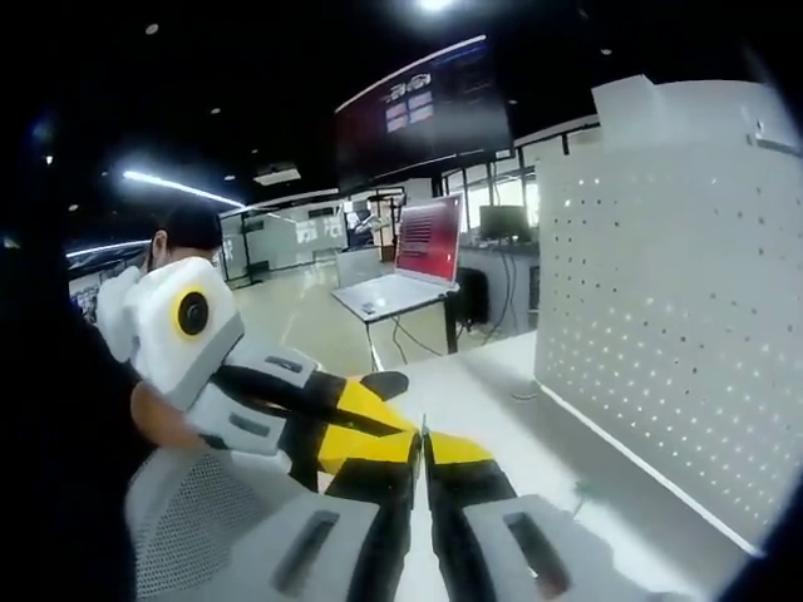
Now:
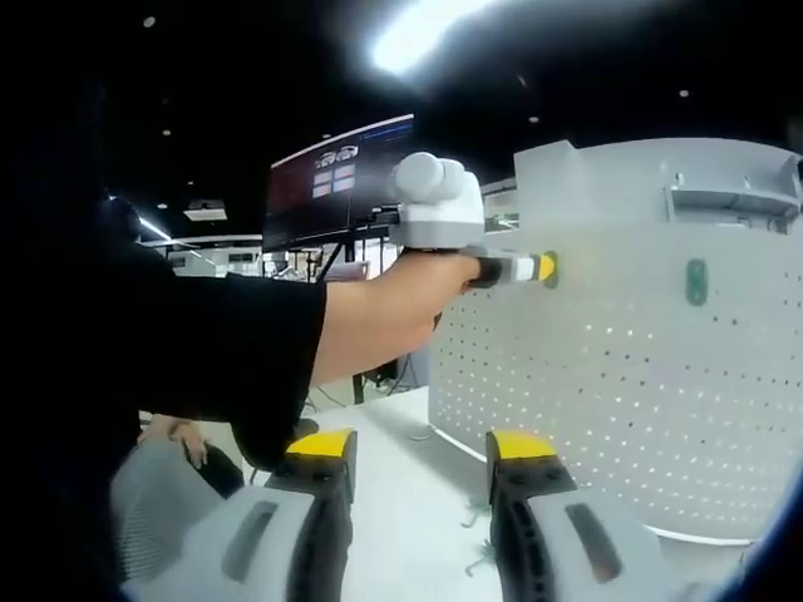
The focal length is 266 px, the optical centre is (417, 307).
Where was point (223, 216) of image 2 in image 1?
[296, 175]
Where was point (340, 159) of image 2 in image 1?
[412, 89]
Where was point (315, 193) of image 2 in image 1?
[390, 128]
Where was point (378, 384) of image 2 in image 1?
[469, 329]
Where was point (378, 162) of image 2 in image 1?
[455, 87]
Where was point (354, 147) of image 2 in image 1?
[426, 75]
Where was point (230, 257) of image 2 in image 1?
[309, 214]
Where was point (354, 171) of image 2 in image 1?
[431, 98]
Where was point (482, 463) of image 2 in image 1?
[591, 432]
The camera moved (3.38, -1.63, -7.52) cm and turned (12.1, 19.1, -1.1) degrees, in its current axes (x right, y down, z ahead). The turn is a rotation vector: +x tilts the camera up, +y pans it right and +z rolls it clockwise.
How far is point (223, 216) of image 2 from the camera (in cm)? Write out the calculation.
Match in image 1: (296, 175)
Lens distortion: too large to triangulate
Depth ≈ 381.5 cm
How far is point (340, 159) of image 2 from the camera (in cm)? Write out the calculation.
Match in image 1: (412, 89)
Lens distortion: too large to triangulate
Depth ≈ 68.2 cm
